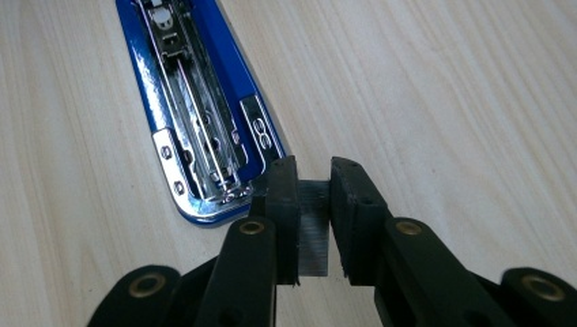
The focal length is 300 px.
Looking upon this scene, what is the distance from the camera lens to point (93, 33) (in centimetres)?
16.2

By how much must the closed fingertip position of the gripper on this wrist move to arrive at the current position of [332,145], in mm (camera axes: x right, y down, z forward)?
(14, -16, 38)

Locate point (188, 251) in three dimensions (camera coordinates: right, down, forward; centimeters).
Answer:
(-4.8, 4.3, 14.3)

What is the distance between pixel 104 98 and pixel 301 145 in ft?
0.352

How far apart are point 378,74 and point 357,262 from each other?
0.112 m

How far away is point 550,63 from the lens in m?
0.155

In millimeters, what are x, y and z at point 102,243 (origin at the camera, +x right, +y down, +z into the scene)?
(-91, 39, 144)

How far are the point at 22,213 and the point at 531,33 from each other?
28.1cm

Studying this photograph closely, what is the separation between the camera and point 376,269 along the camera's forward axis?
7.6 centimetres

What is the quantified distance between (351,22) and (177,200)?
130 millimetres

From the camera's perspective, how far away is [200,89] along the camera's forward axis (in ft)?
0.473

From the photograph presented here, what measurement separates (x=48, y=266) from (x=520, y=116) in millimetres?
248

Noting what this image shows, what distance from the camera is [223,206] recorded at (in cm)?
13.8

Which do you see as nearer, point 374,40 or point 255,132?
point 255,132

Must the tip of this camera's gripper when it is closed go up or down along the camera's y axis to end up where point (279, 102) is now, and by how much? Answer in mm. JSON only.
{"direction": "up", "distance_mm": 38}

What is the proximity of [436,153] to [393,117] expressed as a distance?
0.028 metres

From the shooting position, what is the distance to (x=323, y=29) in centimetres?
16.0

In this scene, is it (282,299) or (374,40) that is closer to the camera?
(282,299)

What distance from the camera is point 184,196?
0.139 metres

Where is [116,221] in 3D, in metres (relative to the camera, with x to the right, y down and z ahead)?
(-0.085, 0.029, 0.146)

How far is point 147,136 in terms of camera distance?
0.500 ft

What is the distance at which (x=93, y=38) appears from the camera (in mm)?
161

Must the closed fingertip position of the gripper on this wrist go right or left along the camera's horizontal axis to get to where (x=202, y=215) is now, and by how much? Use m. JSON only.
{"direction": "left", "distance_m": 0.049}

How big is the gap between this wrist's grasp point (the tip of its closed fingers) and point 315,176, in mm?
35

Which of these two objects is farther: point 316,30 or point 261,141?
point 316,30
